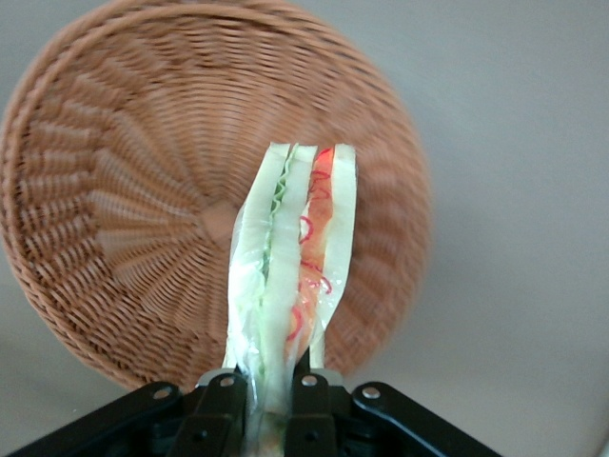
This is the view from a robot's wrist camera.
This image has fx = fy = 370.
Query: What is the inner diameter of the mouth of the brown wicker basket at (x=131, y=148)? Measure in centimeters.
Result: 26.8
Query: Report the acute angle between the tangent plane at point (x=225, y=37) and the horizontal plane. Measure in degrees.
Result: 60
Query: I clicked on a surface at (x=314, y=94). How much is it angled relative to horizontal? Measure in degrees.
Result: 51
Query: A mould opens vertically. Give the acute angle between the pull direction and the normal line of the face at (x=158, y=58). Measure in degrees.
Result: 59
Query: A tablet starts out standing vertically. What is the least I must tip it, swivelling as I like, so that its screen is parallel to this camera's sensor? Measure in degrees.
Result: 76
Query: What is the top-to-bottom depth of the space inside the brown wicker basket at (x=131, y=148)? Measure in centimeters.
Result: 4.6
